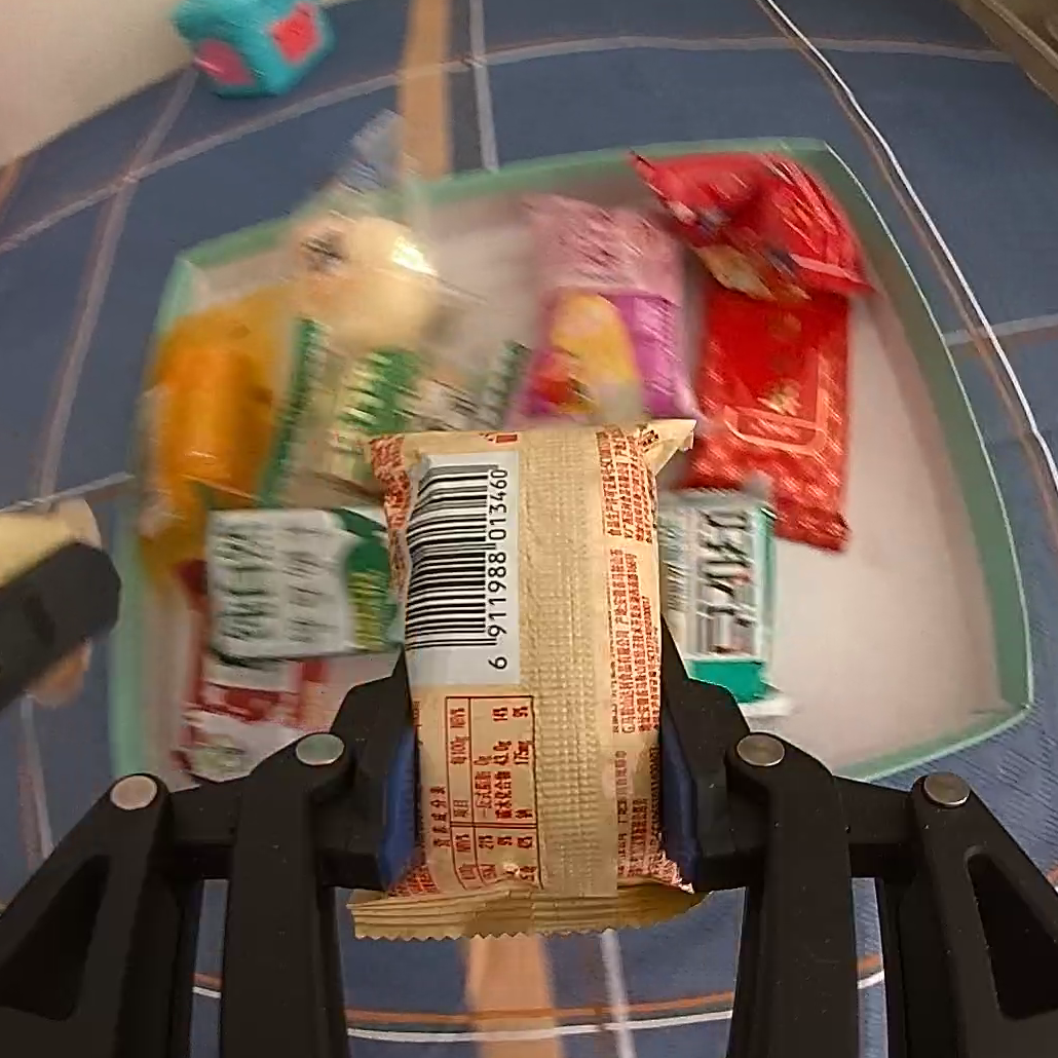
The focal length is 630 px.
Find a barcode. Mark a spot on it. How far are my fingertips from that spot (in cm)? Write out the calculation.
Where the fingertips would meet: at (536, 638), depth ≈ 12.9 cm
Barcode: at (465, 498), depth ≈ 10.1 cm
Ahead = object depth - fingertip depth = 10.1 - 12.9 = -2.8 cm
Right of the fingertips ≈ -1.2 cm
Down from the fingertips ≈ -3.1 cm
Distance = √(ahead² + right² + down²) = √((-2.8)² + (-1.2)² + (-3.1)²) = 4.3 cm
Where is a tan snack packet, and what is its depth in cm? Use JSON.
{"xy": [522, 539], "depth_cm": 9.7}
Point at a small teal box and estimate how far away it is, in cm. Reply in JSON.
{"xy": [254, 25], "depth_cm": 29.5}
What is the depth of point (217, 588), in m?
0.15
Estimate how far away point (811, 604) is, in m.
0.18
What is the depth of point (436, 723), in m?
0.09
